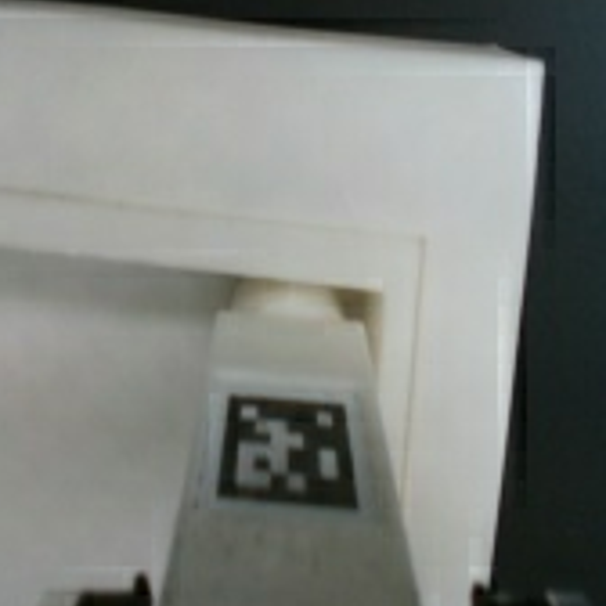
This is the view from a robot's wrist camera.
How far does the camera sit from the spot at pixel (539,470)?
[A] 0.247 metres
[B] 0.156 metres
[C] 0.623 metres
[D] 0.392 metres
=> [B]
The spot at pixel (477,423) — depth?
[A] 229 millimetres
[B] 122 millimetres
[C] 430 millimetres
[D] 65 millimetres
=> [B]
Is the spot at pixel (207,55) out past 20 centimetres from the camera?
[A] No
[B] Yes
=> [A]
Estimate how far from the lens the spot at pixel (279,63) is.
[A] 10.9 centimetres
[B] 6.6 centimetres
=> [A]
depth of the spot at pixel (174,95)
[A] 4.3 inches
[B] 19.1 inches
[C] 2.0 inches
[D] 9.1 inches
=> [A]
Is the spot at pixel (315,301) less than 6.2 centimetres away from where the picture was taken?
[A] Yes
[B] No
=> [B]
